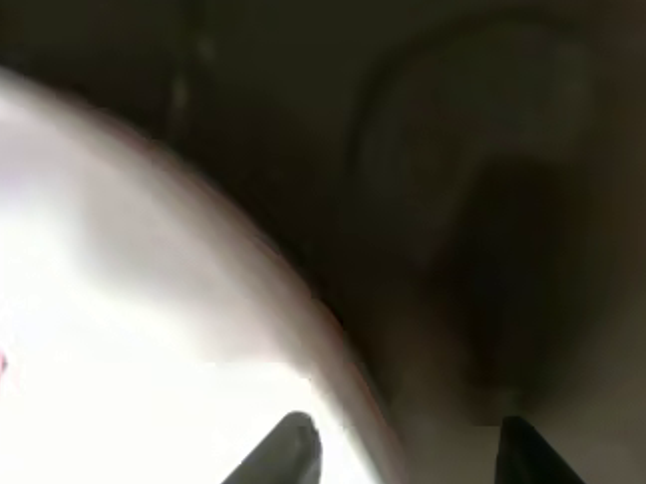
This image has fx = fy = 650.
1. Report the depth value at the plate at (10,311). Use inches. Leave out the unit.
4.8
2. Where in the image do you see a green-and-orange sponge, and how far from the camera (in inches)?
No green-and-orange sponge in this image.
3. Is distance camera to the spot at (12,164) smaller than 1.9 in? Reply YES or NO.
NO.
